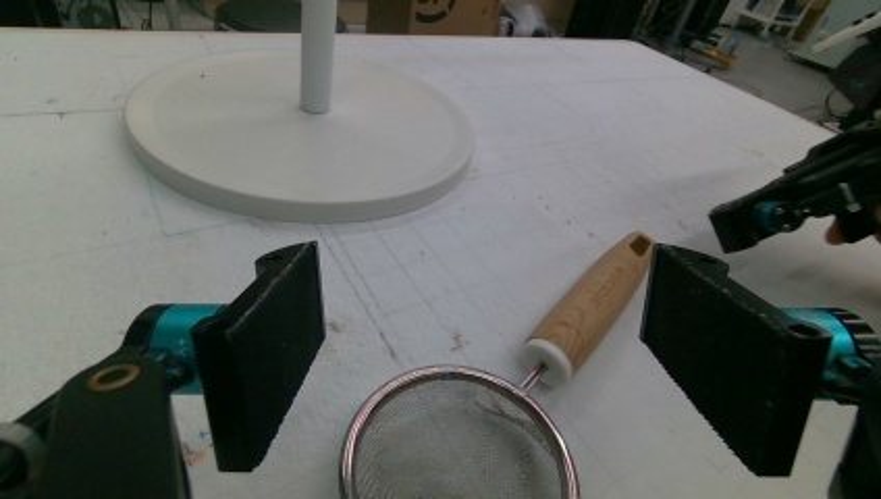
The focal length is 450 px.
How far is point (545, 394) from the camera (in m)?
0.176
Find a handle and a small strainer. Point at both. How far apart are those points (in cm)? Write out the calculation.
Handle: at (574, 327), depth: about 18.1 cm
Small strainer: at (454, 437), depth: about 15.5 cm
Offset across the image: about 5.9 cm
Depth offset = 18.1 - 15.5 = 2.6 cm
Distance = sqrt(offset across the image^2 + depth offset^2) = sqrt(5.9^2 + 2.6^2) = 6.4 cm
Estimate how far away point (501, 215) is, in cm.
26.2
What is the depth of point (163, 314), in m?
0.076
